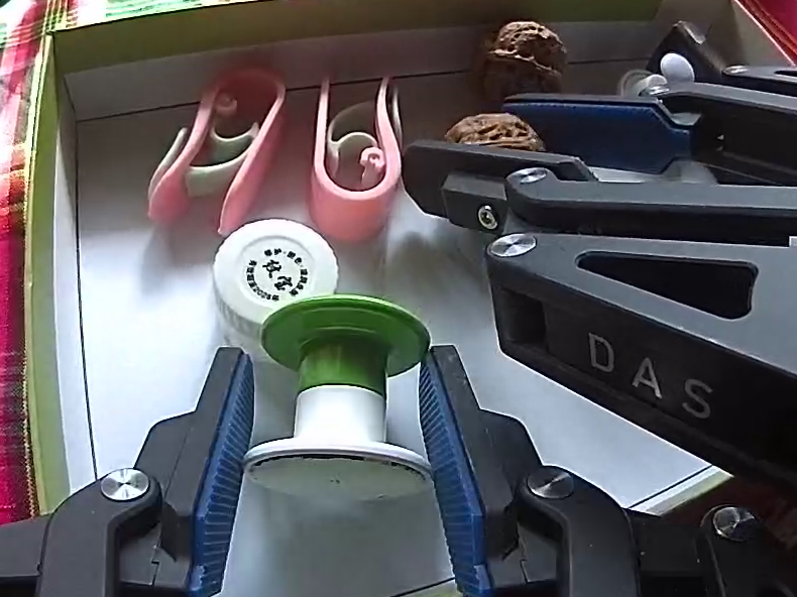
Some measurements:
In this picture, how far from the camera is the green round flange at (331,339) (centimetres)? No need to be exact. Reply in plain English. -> The green round flange at (331,339) lies at roughly 11 centimetres from the camera.
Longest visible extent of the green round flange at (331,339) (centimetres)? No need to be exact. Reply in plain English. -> End to end, the green round flange at (331,339) spans about 3 centimetres.
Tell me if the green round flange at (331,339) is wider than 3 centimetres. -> no
